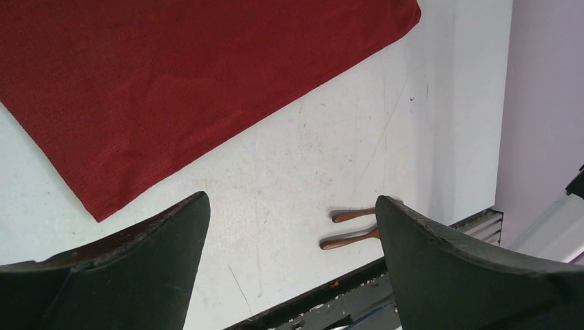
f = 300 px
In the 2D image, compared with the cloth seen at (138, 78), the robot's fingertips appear lower.
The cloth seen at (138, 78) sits 7.2 inches from the gripper's fingertips.
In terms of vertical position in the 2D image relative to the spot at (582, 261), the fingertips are further up.
